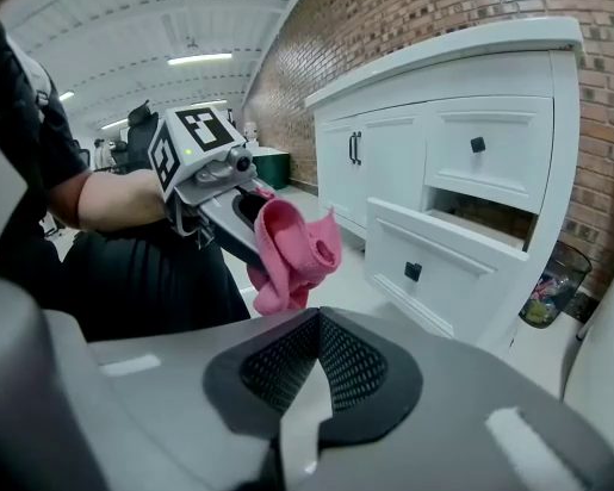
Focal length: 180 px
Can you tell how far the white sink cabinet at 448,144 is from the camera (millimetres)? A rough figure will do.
313 mm from the camera.
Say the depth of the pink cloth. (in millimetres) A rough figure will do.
Close to 140 mm.
